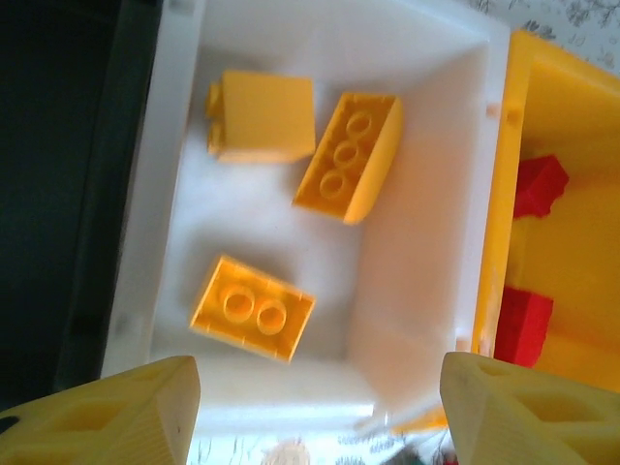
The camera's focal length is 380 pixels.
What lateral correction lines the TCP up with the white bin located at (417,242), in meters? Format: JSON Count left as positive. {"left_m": -0.042}
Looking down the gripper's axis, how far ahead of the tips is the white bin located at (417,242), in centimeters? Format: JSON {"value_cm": 7.5}
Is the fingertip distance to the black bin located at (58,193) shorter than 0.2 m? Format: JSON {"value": true}
